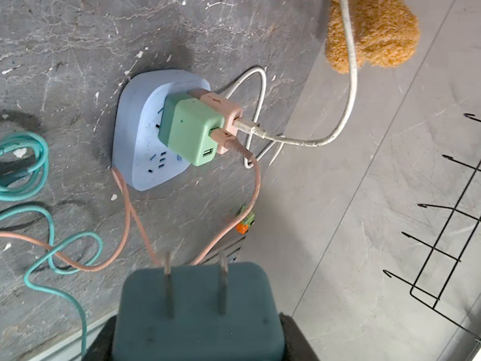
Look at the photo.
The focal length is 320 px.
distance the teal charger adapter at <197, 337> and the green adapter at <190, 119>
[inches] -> ~7 inches
